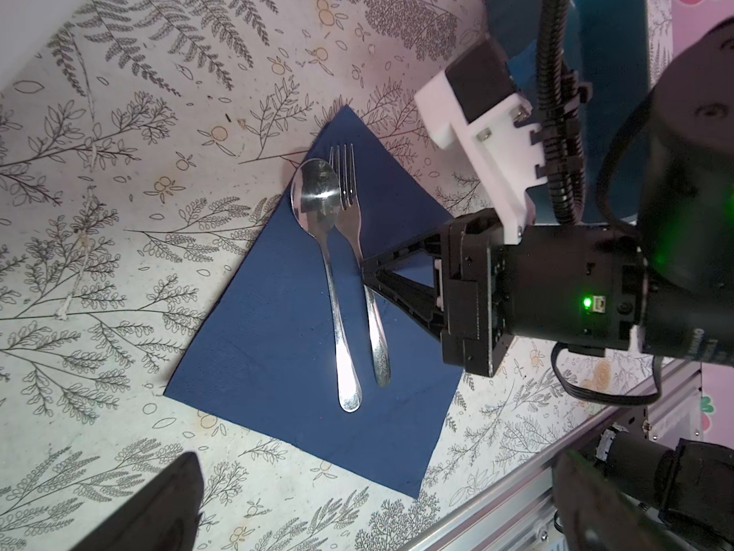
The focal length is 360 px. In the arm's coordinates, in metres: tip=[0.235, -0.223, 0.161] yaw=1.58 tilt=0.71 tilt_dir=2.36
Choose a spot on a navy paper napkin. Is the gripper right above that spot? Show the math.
Navy paper napkin: at (254, 374)
Spot straight below the gripper: (249, 356)
Gap right in the image ≈ 0.004 m
Gap up in the image ≈ -0.010 m
Image right, in the arm's axes = (cos(yaw), sin(yaw)) = (cos(1.58), sin(1.58)) = (-0.009, 1.000)
Image up, in the arm's axes = (-sin(yaw), cos(yaw)) = (-1.000, -0.009)
Move = gap right × image right + gap up × image up = 0.004 × (-0.009, 1.000) + (-0.010) × (-1.000, -0.009) = (0.010, 0.004) m
New position = tip + move = (0.235, -0.223) + (0.010, 0.004) = (0.245, -0.219) m
Distance to move = √(0.010² + 0.004²) = 0.011 m
Lined up (within 0.02 m)? 0.011 < 0.02, so yes
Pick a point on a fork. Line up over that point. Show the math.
Fork: at (340, 154)
Spot straight below the gripper: (249, 356)
Gap right in the image ≈ 0.058 m
Gap up in the image ≈ 0.124 m
Image right, in the arm's axes = (cos(yaw), sin(yaw)) = (cos(1.58), sin(1.58)) = (-0.009, 1.000)
Image up, in the arm's axes = (-sin(yaw), cos(yaw)) = (-1.000, -0.009)
Move = gap right × image right + gap up × image up = 0.058 × (-0.009, 1.000) + 0.124 × (-1.000, -0.009) = (-0.125, 0.057) m
New position = tip + move = (0.235, -0.223) + (-0.125, 0.057) = (0.110, -0.166) m
Distance to move = √((-0.125)² + 0.057²) = 0.137 m
Lined up before the move (within 0.02 m)? 0.137 ≥ 0.02, so no
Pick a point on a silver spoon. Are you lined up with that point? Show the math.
Silver spoon: at (315, 181)
Spot straight below the gripper: (249, 356)
Gap right in the image ≈ 0.038 m
Gap up in the image ≈ 0.104 m
Image right, in the arm's axes = (cos(yaw), sin(yaw)) = (cos(1.58), sin(1.58)) = (-0.009, 1.000)
Image up, in the arm's axes = (-sin(yaw), cos(yaw)) = (-1.000, -0.009)
Move = gap right × image right + gap up × image up = 0.038 × (-0.009, 1.000) + 0.104 × (-1.000, -0.009) = (-0.104, 0.037) m
New position = tip + move = (0.235, -0.223) + (-0.104, 0.037) = (0.131, -0.186) m
Distance to move = √((-0.104)² + 0.037²) = 0.110 m
Lined up (within 0.02 m)? 0.110 ≥ 0.02, so no
